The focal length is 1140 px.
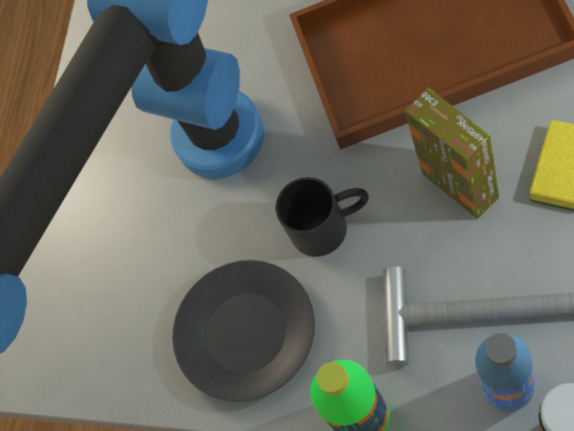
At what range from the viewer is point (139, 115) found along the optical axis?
149.1 cm

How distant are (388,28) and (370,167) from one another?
0.638 ft

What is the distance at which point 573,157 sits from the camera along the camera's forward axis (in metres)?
1.301

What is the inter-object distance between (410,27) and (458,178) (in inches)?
10.88

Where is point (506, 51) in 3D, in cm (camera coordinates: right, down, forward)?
(27.0, -20.2, 140.1)

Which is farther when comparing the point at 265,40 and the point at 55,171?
the point at 265,40

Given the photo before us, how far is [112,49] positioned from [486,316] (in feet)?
1.632

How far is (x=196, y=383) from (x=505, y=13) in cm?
59.4

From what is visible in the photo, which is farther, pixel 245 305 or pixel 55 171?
pixel 245 305

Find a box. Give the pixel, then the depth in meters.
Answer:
[453,153], 1.199 meters

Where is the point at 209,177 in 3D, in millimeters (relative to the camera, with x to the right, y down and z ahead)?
(-97, -48, 1422)

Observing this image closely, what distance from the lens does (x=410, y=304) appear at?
1.284 meters

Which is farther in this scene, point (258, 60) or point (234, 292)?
point (258, 60)

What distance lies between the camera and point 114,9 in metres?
1.159

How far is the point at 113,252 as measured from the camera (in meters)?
1.421

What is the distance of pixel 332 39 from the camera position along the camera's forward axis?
146.6 centimetres

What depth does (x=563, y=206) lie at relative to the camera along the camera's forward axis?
1.300 metres

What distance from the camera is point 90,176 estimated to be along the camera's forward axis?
4.830 feet

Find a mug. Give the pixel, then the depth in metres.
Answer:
(311, 210), 1.376 metres
